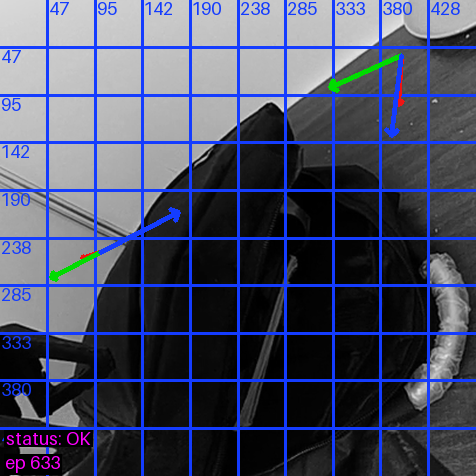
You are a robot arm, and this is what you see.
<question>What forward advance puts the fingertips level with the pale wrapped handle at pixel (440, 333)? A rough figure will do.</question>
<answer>117mm.</answer>
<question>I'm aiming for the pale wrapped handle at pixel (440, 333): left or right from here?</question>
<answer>Right.</answer>
